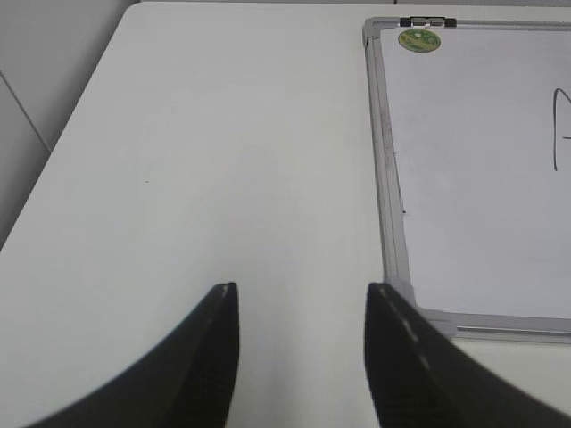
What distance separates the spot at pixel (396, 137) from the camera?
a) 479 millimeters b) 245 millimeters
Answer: a
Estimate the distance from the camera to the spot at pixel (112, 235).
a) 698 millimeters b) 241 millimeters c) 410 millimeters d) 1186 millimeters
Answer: c
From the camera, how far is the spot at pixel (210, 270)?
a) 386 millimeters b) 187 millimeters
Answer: a
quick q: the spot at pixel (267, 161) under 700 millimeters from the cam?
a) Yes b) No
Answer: a
